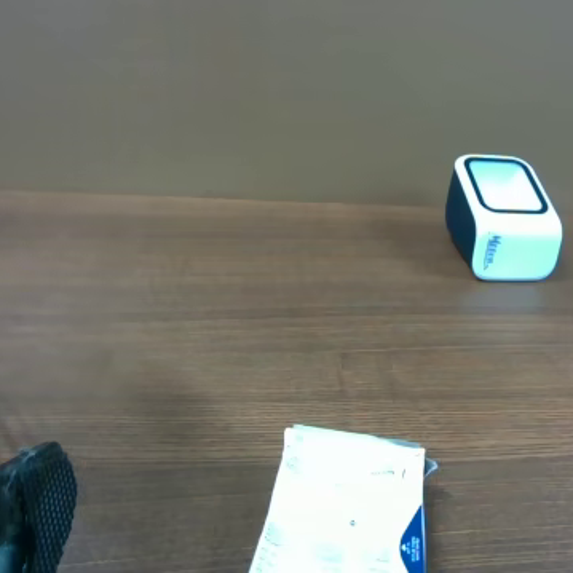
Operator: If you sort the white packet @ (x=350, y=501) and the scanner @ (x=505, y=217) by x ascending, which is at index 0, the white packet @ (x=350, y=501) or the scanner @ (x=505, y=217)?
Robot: the white packet
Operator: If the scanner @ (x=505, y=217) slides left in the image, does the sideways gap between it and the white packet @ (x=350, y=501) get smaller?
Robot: yes
